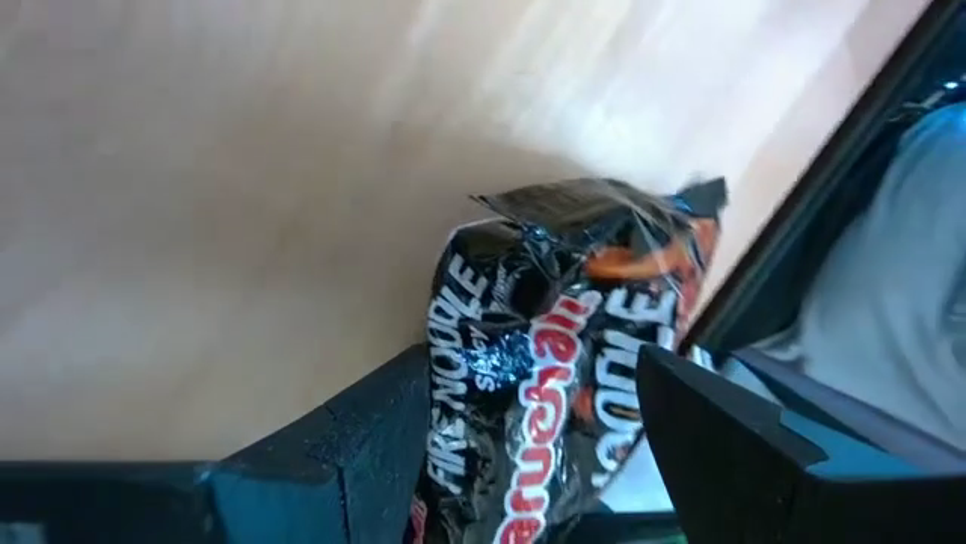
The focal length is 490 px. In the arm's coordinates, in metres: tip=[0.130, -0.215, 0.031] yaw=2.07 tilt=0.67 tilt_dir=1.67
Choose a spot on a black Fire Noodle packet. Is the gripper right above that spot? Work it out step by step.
Black Fire Noodle packet: pixel (568, 278)
Spot straight below the gripper: (532, 362)
Offset right in the picture ≈ 0.009 m
Offset up in the picture ≈ 0.018 m
Picture right, in the arm's axes = (cos(yaw), sin(yaw)) = (cos(2.07), sin(2.07)) = (-0.479, 0.878)
Picture up, in the arm's axes = (-sin(yaw), cos(yaw)) = (-0.878, -0.479)
Move = offset right × picture right + offset up × picture up = 0.009 × (-0.479, 0.878) + 0.018 × (-0.878, -0.479) = (-0.020, -0.001) m
New position = tip + move = (0.130, -0.215) + (-0.020, -0.001) = (0.110, -0.216) m
Length of the move = √((-0.020)² + (-0.001)²) = 0.02002 m
Lined up (within 0.02 m)? 0.02002 ≥ 0.02, so no
